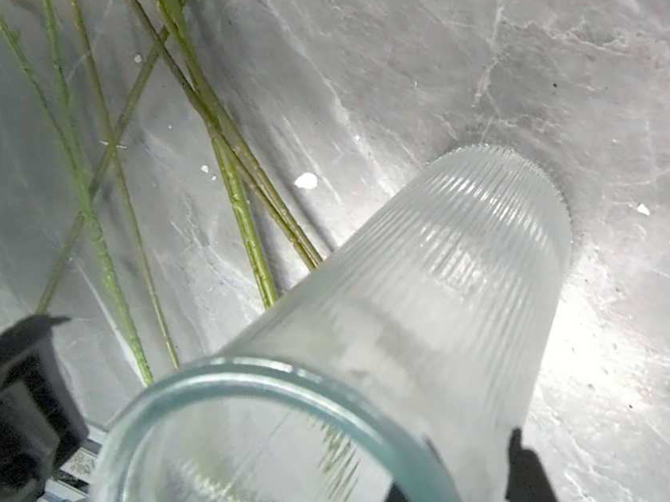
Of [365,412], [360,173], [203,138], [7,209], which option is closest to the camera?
[365,412]

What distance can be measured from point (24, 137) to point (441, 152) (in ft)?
0.867

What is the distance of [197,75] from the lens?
29.5cm

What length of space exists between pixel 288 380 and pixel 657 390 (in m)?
0.234

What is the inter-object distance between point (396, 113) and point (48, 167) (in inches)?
8.90

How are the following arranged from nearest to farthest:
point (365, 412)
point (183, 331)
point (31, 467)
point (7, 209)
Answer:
point (365, 412) < point (31, 467) < point (183, 331) < point (7, 209)

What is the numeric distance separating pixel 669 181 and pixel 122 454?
228 mm

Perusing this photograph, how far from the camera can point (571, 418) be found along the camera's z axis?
0.269 metres

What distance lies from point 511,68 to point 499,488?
0.656 feet

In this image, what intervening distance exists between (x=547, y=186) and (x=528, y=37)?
0.222ft

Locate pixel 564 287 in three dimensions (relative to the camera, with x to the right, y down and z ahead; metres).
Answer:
(0.115, 0.018, 0.253)

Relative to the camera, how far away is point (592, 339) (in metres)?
0.253

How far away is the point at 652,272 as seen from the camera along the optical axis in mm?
232

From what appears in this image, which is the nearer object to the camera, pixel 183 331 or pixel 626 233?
pixel 626 233

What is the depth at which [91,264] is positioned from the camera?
1.245 ft

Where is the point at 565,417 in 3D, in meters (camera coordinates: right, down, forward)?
(0.120, 0.081, 0.270)

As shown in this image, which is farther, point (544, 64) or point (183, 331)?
point (183, 331)

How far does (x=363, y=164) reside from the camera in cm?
28.5

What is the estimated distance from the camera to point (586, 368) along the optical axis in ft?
0.847

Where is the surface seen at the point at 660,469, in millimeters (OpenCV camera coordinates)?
(164, 105, 254)

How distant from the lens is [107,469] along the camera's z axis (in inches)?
4.06

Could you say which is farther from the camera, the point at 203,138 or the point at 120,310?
the point at 120,310

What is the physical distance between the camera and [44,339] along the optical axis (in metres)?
0.118
